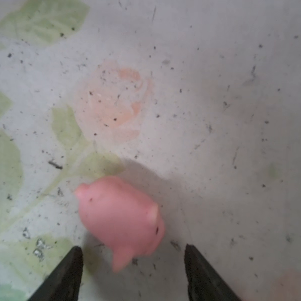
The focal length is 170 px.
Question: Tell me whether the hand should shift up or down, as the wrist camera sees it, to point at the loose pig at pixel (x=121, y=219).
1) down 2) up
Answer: 2) up

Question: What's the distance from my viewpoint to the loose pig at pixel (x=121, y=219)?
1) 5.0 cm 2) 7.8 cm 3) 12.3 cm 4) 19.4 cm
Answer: 2) 7.8 cm

